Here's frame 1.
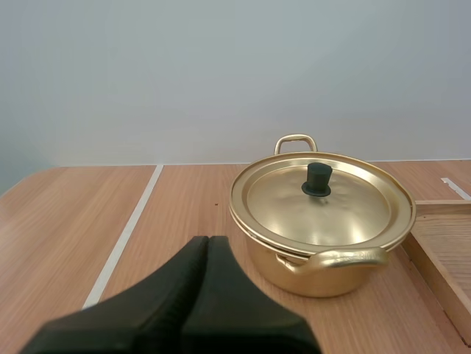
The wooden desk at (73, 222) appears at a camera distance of 361 millimeters.
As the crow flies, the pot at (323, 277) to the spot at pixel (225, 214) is 167 millimeters.
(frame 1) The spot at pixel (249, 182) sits 304 millimeters from the camera.
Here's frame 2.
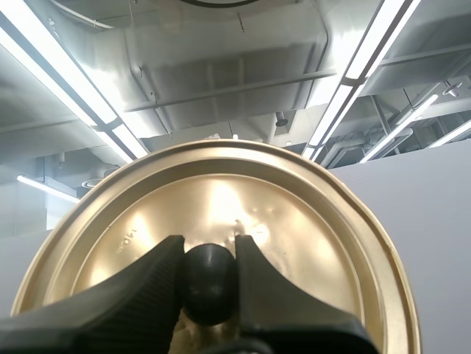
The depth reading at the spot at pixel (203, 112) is 2528 millimeters.
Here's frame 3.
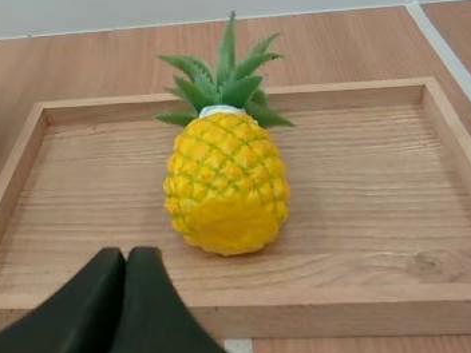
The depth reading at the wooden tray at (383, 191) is 284 millimeters.
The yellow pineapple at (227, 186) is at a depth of 226 millimeters.
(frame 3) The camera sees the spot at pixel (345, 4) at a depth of 461 millimeters.
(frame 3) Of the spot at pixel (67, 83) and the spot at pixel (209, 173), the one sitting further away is the spot at pixel (67, 83).
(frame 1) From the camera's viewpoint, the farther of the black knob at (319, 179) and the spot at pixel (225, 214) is the spot at pixel (225, 214).
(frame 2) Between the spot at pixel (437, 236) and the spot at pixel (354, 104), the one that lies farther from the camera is the spot at pixel (354, 104).
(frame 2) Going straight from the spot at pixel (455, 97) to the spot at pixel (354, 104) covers 1236 millimeters.
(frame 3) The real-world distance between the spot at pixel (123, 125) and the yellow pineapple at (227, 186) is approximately 139 millimeters.
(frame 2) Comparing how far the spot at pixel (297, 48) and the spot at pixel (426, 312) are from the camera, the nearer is the spot at pixel (426, 312).
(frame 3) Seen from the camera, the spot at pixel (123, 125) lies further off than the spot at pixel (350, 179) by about 47 millimeters.
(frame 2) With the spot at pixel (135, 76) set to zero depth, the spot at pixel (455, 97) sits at 1175 millimeters.
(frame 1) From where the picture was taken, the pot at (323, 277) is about 233 millimeters away.
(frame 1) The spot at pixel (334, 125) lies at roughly 454 millimeters from the camera.
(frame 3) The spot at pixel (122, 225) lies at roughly 276 millimeters from the camera.
